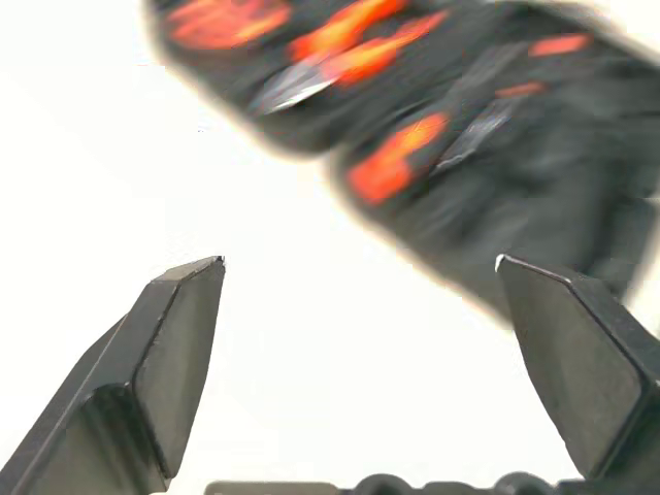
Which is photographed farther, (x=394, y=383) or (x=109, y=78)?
(x=109, y=78)

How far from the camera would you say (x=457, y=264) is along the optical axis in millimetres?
181

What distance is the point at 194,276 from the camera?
0.08m

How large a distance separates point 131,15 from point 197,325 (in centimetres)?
24.0

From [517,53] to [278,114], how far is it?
0.18 meters

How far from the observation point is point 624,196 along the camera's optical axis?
218 millimetres

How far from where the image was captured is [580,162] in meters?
0.23

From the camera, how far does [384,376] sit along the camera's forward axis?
161 mm

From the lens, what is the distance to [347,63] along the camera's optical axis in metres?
0.23

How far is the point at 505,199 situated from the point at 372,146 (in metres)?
0.07

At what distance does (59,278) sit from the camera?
0.16 meters

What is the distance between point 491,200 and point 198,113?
0.16 metres

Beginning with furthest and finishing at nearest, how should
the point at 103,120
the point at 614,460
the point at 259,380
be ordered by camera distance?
the point at 103,120, the point at 259,380, the point at 614,460

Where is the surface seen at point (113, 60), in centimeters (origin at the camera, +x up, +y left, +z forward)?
(10.4, 11.9, 22.0)

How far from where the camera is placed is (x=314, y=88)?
21.4 cm

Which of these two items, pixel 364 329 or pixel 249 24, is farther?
pixel 249 24

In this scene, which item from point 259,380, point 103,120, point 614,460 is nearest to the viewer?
point 614,460

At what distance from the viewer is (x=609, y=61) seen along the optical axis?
0.28 m

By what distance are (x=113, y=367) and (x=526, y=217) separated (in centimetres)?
19.8

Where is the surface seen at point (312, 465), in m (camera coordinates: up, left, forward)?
(-0.075, 0.006, 0.141)

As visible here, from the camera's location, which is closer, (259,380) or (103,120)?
(259,380)

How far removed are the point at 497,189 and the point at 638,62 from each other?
0.599 ft

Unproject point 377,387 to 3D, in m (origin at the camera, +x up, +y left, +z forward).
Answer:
(-0.054, -0.018, 0.159)
